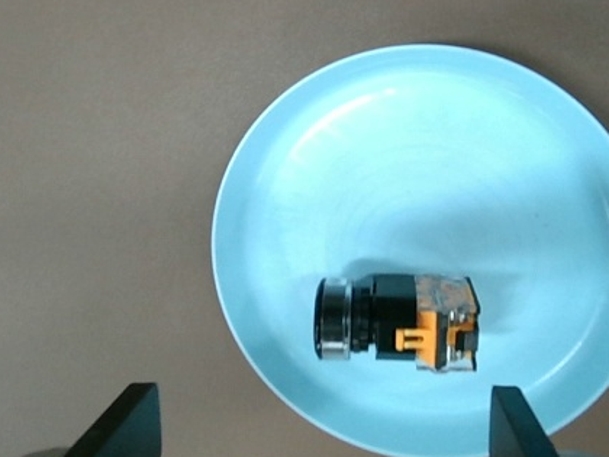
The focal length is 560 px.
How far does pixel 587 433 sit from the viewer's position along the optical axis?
25.6 centimetres

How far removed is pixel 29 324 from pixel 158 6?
7.54 inches

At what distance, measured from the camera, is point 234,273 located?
269 millimetres

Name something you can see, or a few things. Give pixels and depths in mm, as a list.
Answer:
- orange switch [399, 319]: 225 mm

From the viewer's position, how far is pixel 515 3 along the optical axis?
0.21 meters

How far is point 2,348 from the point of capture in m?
0.34

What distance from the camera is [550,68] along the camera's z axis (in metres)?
0.22

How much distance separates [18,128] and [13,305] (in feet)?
0.33

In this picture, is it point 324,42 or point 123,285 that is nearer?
point 324,42

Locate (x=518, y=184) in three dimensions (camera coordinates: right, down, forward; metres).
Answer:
(0.090, -0.018, 0.228)

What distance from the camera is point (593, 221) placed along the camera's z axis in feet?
0.72

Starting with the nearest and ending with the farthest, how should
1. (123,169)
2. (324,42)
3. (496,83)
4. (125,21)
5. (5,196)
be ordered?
(496,83)
(324,42)
(125,21)
(123,169)
(5,196)

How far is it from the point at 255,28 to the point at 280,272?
0.367 ft

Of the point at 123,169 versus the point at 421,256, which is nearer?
the point at 421,256

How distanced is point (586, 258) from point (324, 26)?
149 mm

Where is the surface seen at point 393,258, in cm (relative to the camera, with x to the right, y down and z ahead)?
(4.1, 1.4, 25.5)

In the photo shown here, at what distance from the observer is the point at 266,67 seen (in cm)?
25.0

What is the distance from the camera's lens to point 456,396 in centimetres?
26.4
